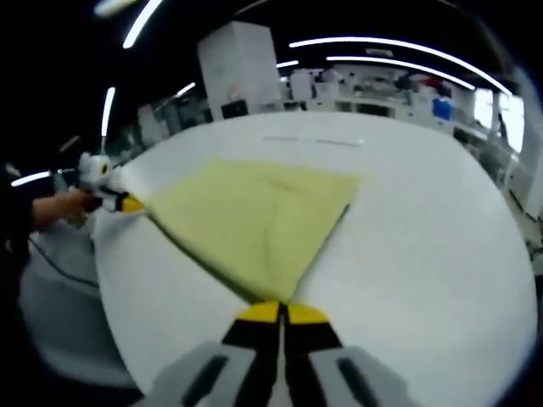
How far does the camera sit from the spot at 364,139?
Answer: 41.7 cm
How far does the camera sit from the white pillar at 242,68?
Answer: 197.1 cm
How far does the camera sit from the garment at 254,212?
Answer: 21.2 cm
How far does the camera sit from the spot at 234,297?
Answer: 14.4 cm
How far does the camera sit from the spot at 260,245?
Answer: 17.0 cm
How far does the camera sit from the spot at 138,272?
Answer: 17.9 cm
